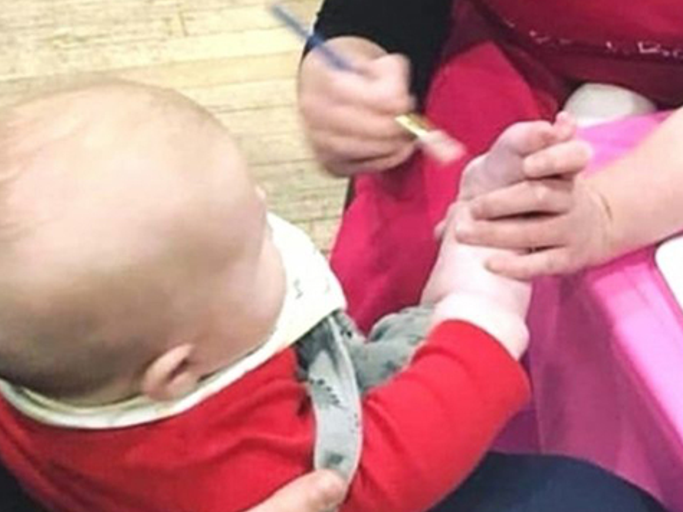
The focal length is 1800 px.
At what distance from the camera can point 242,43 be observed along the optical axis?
216 centimetres

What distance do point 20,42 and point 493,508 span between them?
1.28 m

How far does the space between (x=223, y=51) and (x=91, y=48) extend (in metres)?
0.16

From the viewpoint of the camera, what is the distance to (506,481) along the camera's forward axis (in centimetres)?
107

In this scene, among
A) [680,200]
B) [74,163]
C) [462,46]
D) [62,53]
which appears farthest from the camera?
[62,53]

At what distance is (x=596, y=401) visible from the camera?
1112 mm

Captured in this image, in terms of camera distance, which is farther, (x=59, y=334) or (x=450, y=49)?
(x=450, y=49)

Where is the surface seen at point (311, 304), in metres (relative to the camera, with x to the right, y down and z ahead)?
(-0.02, 0.03, 0.97)

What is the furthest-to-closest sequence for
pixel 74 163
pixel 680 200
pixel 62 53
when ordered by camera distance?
pixel 62 53 > pixel 680 200 > pixel 74 163

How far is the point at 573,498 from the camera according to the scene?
1.06 metres

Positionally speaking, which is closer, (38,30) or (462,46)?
(462,46)

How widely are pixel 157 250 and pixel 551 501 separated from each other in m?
0.33

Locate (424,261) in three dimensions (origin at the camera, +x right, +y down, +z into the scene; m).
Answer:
(0.06, 0.00, 1.20)

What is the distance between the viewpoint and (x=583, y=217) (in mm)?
993

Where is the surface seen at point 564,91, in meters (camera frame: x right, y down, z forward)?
(0.16, -0.12, 1.26)

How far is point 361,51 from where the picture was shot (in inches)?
48.5

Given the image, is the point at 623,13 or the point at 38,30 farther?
the point at 38,30

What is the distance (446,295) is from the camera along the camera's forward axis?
1030 millimetres

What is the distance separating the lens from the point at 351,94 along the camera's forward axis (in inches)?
43.6

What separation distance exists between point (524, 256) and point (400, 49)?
11.4 inches

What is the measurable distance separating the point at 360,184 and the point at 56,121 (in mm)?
410

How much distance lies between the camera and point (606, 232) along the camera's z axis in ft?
3.30

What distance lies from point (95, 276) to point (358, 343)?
0.23m
